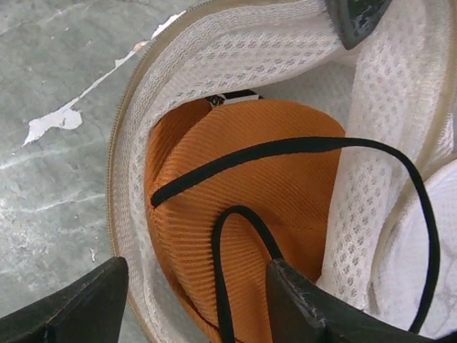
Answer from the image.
Input: How far away along the pointing direction is the orange bra at (246,210) from the gripper fingertips? I need it in centimeters. Digits only.
Output: 2.2
Input: My fingers vs the orange bra at (246,210): how far apart, left to right? I need it in centimeters.
Output: 2.0 to the right
